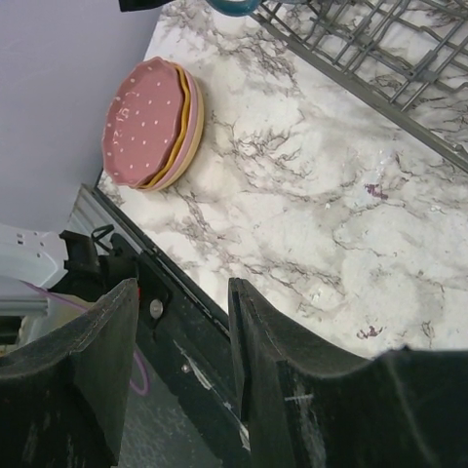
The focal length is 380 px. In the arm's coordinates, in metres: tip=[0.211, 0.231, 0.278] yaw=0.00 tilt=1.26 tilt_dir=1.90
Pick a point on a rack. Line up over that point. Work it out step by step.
Rack: at (425, 62)
Where the gripper would land: (415, 309)
Offset right in the picture: about 0.044 m
Offset up in the picture: about 0.216 m
Picture right, in the arm's axes = (cos(yaw), sin(yaw)) = (cos(0.00), sin(0.00)) = (1.000, 0.000)
Picture up, in the arm's axes = (-sin(yaw), cos(yaw)) = (0.000, 1.000)
Move = offset right * picture right + offset up * picture up = 0.044 * (1.000, 0.000) + 0.216 * (0.000, 1.000) = (0.044, 0.216) m
Goal = tip + move = (0.211, 0.231) + (0.044, 0.216) = (0.255, 0.447) m
Length of the move = sqrt(0.044^2 + 0.216^2) = 0.220 m
Lined up to begin with (within 0.02 m)? 0.220 >= 0.02, so no
